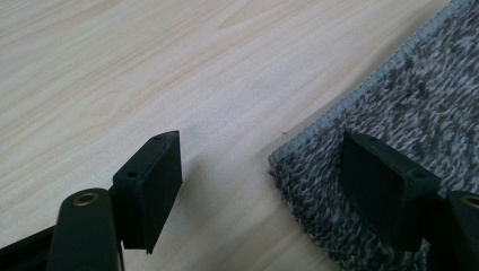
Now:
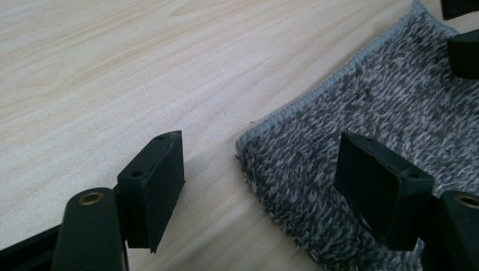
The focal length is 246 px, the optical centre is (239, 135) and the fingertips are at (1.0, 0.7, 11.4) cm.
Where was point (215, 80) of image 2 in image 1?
[268, 99]
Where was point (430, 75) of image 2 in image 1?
out of view
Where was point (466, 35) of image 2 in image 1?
out of view
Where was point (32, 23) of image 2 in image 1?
[90, 51]
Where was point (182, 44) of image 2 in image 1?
[232, 59]
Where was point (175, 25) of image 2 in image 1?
[223, 38]
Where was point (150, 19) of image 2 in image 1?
[198, 35]
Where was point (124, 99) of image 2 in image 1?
[177, 124]
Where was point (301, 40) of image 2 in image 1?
[365, 42]
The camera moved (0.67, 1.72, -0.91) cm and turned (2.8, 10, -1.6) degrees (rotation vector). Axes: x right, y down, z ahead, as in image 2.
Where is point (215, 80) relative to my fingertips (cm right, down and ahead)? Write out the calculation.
In image 1: (268, 99)
Lens distortion: small
Corrected for the turn = (268, 99) rotated by (-2.8, -10, 1.6) degrees = (226, 112)
Shift in y = 112 - 80 = 32 px
Pixels from centre = 112 - 135 = -23 px
Depth = (focal length · move down - pixels from centre · move ahead) / shift = (246 · 1.72 - (-23) · (-0.91)) / 32 = (423.12 - 20.93) / 32 = 402.19 / 32 = 12.6 cm
Right of the camera = (x - centre x) · depth / focal length = (215 - 239) · 12.6 / 246 = -1.2 cm
Down from the camera = (y - centre y) · depth / focal length = (80 - 135) · 12.6 / 246 = -2.8 cm
From the fingertips = (right, down, depth) - fingertips = (-1.2, -2.8, 12.6) - (1.0, 0.7, 11.4) = (-2.2, -3.5, 1.2) cm
If I closed now, would that point be between the fingertips? no
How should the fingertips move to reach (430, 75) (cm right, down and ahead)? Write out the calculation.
In image 1: out of view, so can't triangulate
Estimated depth ≈ 14.8 cm
Right of the camera = (x - centre x) · depth / focal length = (430 - 239) · 14.8 / 246 = 11.5 cm
Down from the camera = (y - centre y) · depth / focal length = (75 - 135) · 14.8 / 246 = -3.6 cm
From the fingertips = (right, down, depth) - fingertips = (11.5, -3.6, 14.8) - (1.0, 0.7, 11.4) = (10.5, -4.3, 3.4) cm
If I closed now, would that point be between the fingertips? no
